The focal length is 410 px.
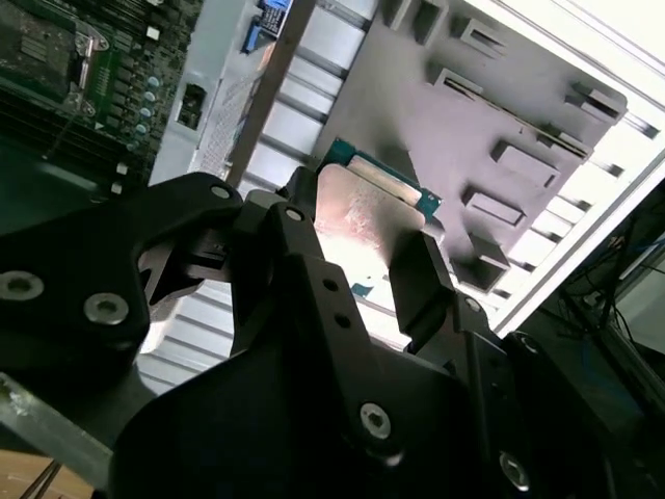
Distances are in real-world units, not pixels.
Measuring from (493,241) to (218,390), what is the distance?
383 millimetres

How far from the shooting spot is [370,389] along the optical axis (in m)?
0.069

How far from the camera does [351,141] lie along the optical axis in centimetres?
35.8

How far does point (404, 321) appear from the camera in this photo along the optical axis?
141 millimetres

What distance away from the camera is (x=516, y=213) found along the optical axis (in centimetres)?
37.6

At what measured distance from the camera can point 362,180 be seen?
14.6cm

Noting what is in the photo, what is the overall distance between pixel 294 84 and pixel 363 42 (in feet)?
0.210

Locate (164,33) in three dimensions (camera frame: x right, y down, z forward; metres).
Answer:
(-0.124, -0.159, 0.304)

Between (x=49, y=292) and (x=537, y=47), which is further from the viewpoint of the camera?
(x=537, y=47)

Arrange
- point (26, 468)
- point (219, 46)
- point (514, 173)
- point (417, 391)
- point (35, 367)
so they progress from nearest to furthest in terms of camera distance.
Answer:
point (35, 367) < point (417, 391) < point (219, 46) < point (514, 173) < point (26, 468)

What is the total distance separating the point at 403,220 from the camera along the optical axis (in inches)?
6.10

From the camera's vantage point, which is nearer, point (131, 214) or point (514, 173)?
point (131, 214)

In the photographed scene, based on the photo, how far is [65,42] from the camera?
1.011ft

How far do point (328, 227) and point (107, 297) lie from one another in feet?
0.299

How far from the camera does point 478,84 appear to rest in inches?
12.86

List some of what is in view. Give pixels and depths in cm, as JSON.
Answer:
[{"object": "cpu", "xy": [366, 208], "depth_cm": 15.4}]

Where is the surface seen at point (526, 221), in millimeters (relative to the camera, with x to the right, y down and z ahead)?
(186, -23, 391)

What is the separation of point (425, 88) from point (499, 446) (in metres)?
0.312
